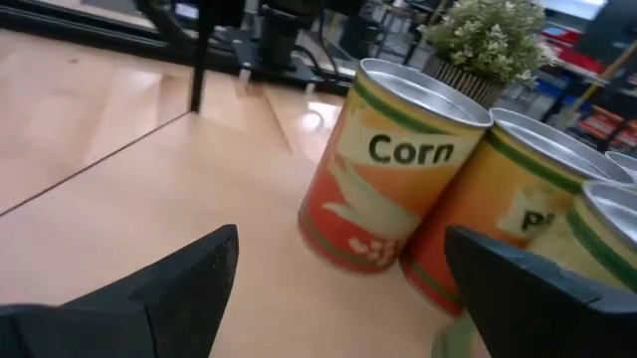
[request] The silver lid near (416, 89) or the Corn can near (587, 242) — which is the hand nearer to?
[reply] the Corn can
